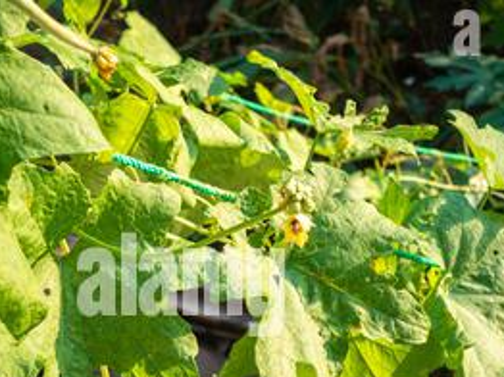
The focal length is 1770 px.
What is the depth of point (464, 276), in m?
1.46
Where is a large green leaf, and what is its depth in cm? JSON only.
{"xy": [102, 316], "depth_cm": 129.7}
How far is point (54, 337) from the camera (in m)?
1.29
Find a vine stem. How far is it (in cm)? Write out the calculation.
Position in the image: (235, 229)
Endpoints: (183, 247), (283, 206)
Apparent size = sqrt((283 - 183)^2 + (247 - 206)^2) = 108 px
Actual size: about 8.0 cm
Distance = focal length * actual size / apparent size = 1770 * 8.0 / 108 = 131.1 cm
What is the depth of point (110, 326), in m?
1.30
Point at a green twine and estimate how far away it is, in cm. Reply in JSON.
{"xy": [231, 199], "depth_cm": 139.8}
